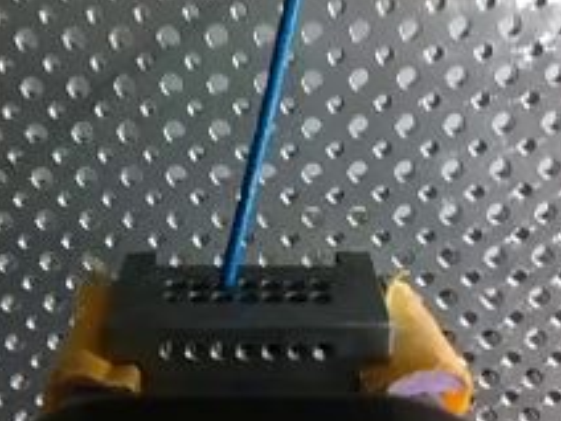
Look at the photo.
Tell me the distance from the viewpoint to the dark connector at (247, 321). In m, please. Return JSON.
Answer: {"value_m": 0.126}
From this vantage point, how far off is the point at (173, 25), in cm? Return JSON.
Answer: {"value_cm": 32.8}
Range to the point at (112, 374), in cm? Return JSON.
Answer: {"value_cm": 12.5}
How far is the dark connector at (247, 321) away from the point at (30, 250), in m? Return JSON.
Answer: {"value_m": 0.254}
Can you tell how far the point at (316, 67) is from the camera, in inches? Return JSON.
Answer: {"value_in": 13.2}
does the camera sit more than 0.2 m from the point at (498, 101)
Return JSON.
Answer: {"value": true}
